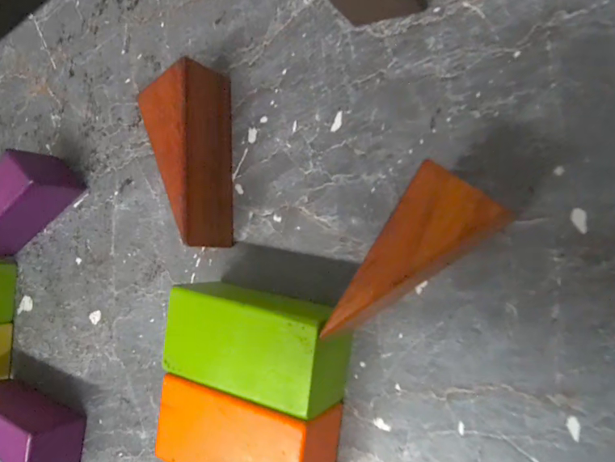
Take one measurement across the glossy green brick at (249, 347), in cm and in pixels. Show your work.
Physical size ≈ 6.5 cm
Edges: (167, 328), (347, 370)
Size in pixels = √((347 − 167)² + (370 − 328)²) = 185 px
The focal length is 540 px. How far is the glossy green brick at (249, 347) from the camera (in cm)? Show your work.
Depth = focal length × physical size ÷ size in pixels = 540 × 6.5 ÷ 185 = 19.0 cm
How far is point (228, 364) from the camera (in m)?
0.184
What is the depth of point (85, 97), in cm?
26.6
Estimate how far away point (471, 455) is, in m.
0.174
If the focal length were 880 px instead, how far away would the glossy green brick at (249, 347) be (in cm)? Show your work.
Depth = focal length × physical size ÷ size in pixels = 880 × 6.5 ÷ 185 = 30.9 cm
